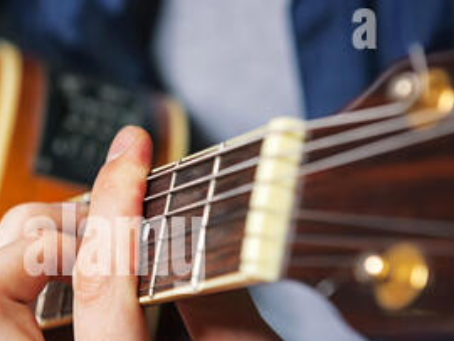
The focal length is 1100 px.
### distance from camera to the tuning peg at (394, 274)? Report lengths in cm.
33.7 centimetres

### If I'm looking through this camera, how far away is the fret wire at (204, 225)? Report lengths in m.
0.372 metres

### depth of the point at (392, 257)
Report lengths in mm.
339 millimetres

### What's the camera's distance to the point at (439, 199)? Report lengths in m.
0.338 metres

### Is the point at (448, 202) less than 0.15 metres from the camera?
no

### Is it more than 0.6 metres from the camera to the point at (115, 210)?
no

